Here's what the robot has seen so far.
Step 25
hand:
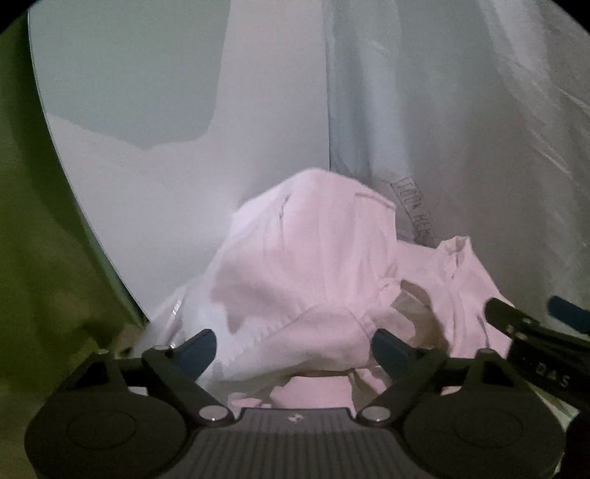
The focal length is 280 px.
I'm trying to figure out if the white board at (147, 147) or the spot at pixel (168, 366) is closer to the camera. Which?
The spot at pixel (168, 366).
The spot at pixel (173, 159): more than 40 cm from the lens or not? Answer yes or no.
No.
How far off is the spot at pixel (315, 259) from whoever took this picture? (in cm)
Approximately 18.5 cm.
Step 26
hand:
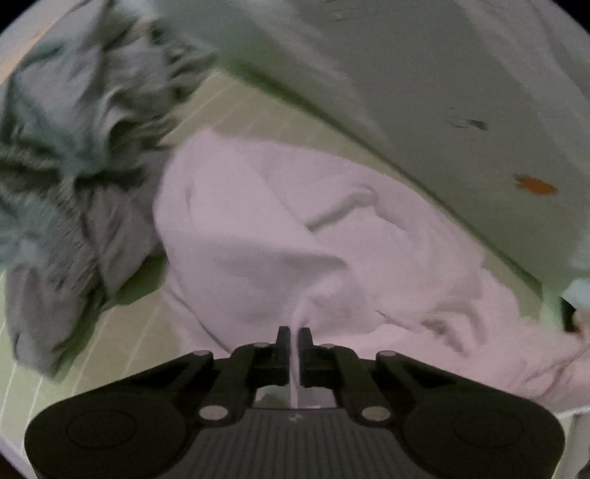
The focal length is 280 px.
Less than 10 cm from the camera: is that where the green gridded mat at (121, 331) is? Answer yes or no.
No.
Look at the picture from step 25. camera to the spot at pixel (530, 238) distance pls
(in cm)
Approximately 22.8 cm.
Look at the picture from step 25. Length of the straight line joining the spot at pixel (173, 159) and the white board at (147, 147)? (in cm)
Approximately 3.3 cm.
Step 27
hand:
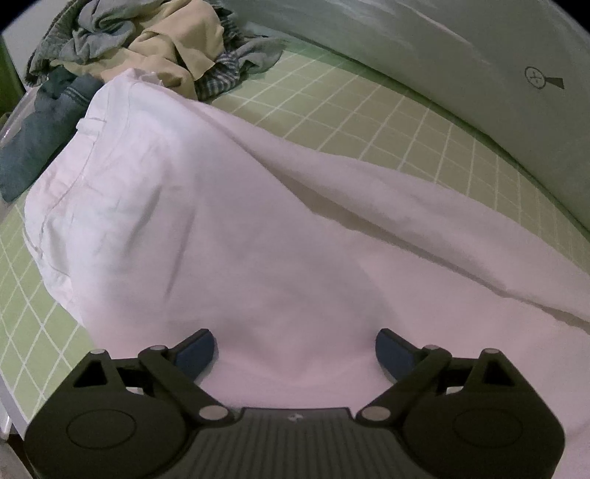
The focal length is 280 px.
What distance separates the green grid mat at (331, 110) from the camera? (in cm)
Approximately 28.7 cm.
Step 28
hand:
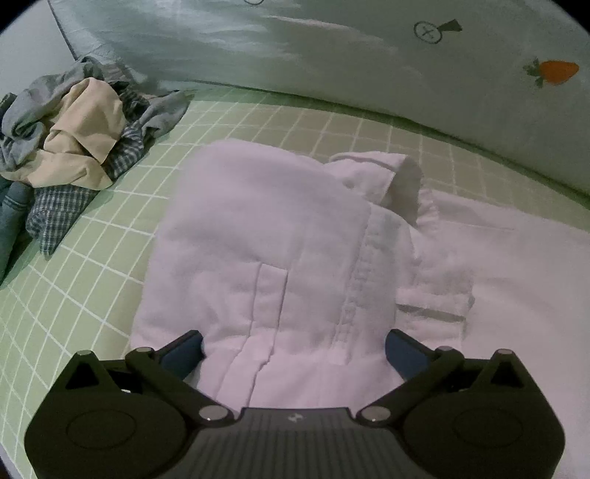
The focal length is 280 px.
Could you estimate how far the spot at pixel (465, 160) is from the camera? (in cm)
Approximately 25.9 cm.
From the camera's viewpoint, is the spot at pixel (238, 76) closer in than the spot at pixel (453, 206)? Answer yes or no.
No.
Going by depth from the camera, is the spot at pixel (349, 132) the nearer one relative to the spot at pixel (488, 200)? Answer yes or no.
No.
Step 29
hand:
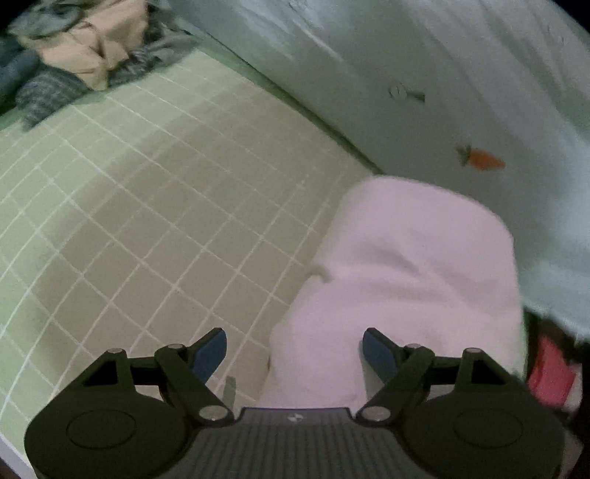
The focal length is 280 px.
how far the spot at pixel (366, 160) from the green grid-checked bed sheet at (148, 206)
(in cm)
Approximately 34.6 cm.
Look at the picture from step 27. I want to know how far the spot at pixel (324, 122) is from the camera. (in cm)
Approximately 27.4 cm.
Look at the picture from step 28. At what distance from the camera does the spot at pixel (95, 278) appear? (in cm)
Approximately 21.7 cm.
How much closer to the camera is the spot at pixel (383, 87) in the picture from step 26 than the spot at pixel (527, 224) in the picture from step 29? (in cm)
4.5 cm.
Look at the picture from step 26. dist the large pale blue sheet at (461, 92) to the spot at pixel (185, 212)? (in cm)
Approximately 29.4 cm.
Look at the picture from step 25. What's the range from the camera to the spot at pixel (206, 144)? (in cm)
Approximately 27.0 cm.
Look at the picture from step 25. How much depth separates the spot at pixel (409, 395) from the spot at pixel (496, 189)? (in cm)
Approximately 17.5 cm.
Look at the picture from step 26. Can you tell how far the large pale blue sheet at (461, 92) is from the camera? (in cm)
Approximately 20.9 cm.
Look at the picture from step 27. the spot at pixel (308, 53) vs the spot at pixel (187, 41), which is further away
The spot at pixel (308, 53).
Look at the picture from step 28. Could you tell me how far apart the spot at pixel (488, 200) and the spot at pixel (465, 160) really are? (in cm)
Approximately 6.7 cm.
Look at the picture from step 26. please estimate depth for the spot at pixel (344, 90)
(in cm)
Approximately 30.2 cm.
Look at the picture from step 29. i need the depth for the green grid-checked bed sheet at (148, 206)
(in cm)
Approximately 24.1 cm.
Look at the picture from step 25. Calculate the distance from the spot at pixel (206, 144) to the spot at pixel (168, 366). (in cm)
Approximately 25.8 cm.
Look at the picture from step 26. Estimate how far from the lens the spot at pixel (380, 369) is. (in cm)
Approximately 8.2 cm.
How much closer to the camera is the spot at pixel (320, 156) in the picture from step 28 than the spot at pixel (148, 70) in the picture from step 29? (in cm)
4.2 cm.
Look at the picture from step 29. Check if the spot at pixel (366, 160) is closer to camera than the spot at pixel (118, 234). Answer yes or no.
No.
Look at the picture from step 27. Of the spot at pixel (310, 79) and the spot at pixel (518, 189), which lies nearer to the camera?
The spot at pixel (518, 189).
